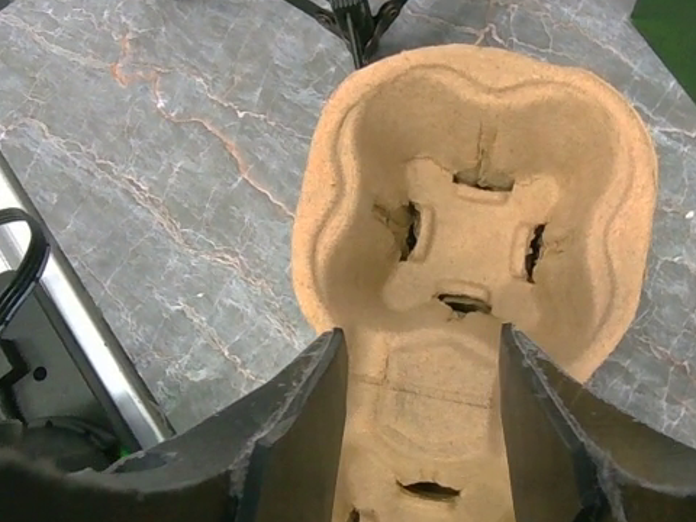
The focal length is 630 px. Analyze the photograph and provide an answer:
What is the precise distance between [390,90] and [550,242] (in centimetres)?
7.7

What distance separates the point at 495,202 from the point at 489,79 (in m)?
0.050

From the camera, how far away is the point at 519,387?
0.367 feet

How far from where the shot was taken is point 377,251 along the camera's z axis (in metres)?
0.222

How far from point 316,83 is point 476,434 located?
0.603 ft

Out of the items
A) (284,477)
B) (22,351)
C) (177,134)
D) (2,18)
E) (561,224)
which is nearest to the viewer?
(284,477)

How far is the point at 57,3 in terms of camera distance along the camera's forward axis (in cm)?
33.6

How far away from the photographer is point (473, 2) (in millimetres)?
294

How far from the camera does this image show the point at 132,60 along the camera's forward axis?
320mm

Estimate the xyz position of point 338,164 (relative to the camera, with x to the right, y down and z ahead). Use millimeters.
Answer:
(-2, -31, 204)

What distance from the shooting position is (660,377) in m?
0.241

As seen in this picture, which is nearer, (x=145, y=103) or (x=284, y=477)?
(x=284, y=477)

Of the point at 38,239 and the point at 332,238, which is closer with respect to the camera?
the point at 332,238

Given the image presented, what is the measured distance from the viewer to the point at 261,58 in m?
0.307

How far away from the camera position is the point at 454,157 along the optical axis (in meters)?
0.228

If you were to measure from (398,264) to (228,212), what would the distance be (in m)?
0.095

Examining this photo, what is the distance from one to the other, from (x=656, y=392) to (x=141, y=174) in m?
0.247

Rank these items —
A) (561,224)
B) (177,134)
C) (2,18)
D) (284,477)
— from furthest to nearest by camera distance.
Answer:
(2,18)
(177,134)
(561,224)
(284,477)

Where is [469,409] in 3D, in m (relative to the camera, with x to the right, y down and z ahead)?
(0.037, 0.045, 0.187)

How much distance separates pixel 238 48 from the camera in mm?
311

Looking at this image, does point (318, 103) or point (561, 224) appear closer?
point (561, 224)

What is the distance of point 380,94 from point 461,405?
4.00 inches

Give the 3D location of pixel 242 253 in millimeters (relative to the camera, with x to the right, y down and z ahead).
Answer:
(-45, -3, 287)
